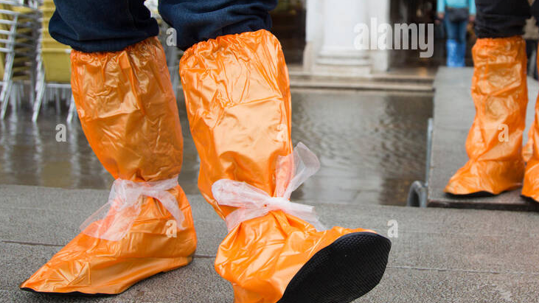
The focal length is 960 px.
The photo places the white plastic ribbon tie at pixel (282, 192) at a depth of 1.58 metres.
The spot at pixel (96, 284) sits 1.75 metres from the camera.
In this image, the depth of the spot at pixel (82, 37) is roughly 1.81 metres.
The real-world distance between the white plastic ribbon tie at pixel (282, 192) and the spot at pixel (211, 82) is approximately 0.23 metres.
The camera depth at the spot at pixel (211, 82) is 1.64 metres.
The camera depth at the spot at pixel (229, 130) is 1.59 metres.
